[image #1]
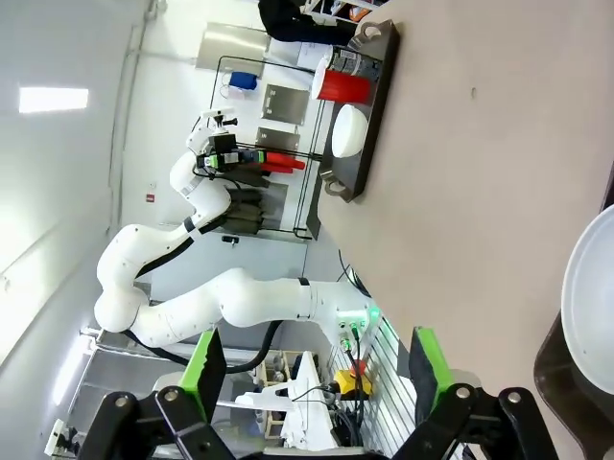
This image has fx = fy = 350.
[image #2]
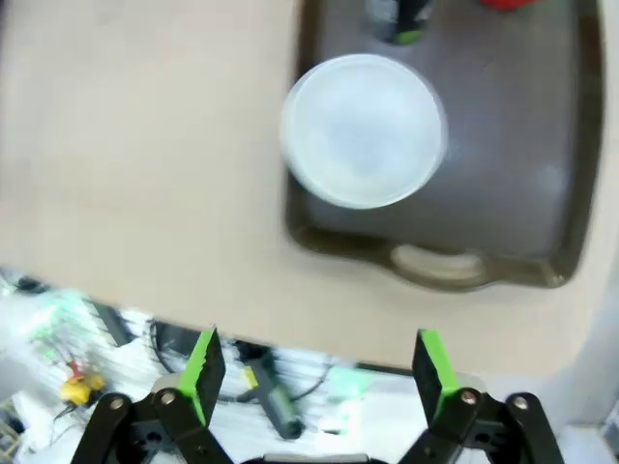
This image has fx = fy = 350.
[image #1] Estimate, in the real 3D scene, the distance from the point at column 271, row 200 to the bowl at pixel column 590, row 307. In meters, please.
~4.20 m.

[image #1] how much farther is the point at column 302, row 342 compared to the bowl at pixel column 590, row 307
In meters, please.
~3.97 m.

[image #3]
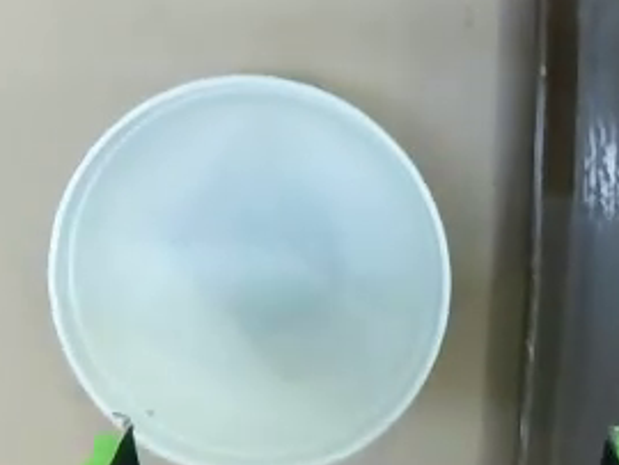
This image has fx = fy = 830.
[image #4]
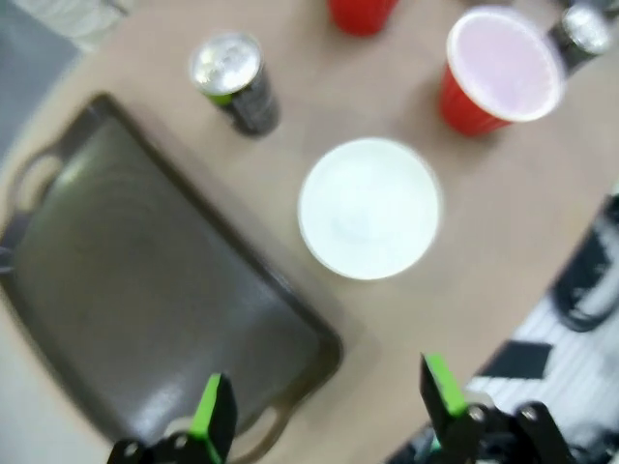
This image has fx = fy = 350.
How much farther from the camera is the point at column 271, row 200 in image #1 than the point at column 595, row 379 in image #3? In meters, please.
4.02 m.

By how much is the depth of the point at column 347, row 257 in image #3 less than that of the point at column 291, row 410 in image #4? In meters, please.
0.05 m.

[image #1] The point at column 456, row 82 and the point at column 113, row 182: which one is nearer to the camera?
The point at column 456, row 82.

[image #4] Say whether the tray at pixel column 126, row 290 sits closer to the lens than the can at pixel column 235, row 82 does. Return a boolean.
False

